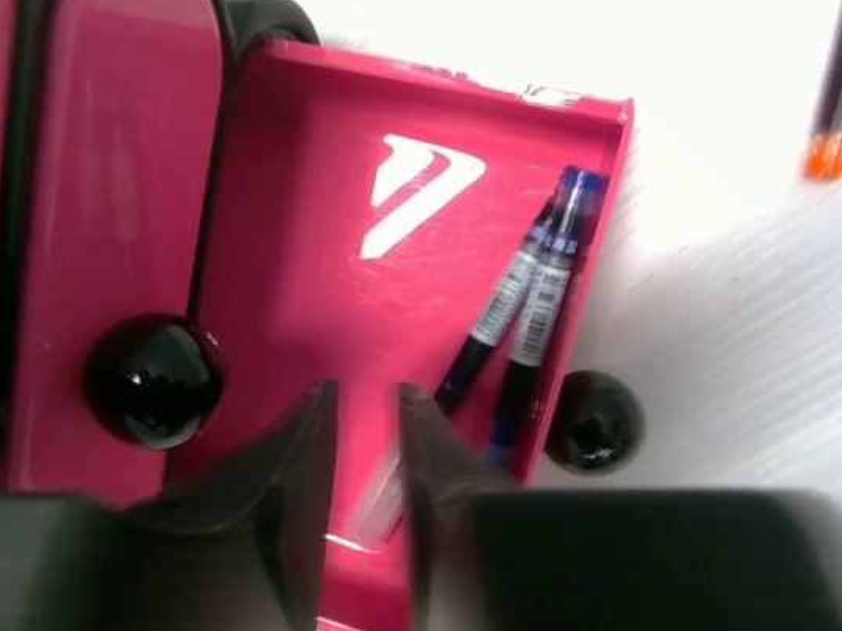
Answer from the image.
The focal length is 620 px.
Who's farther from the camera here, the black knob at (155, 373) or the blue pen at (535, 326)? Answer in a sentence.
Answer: Between the black knob at (155, 373) and the blue pen at (535, 326), the one lying at greater depth is the blue pen.
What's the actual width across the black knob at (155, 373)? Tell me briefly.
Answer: Edge to edge, the black knob at (155, 373) spans 28 mm.
